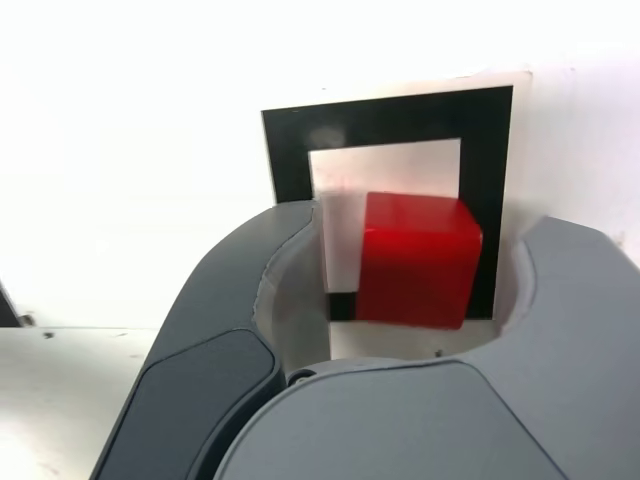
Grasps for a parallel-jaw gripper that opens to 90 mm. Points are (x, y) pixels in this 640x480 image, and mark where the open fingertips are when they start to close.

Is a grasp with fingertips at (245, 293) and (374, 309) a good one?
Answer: No

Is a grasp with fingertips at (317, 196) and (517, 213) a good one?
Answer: Yes

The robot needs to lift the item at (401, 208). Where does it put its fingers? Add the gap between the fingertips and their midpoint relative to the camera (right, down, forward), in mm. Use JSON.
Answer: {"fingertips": [[335, 239], [483, 252]], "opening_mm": 62, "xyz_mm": [39, 2, 166]}

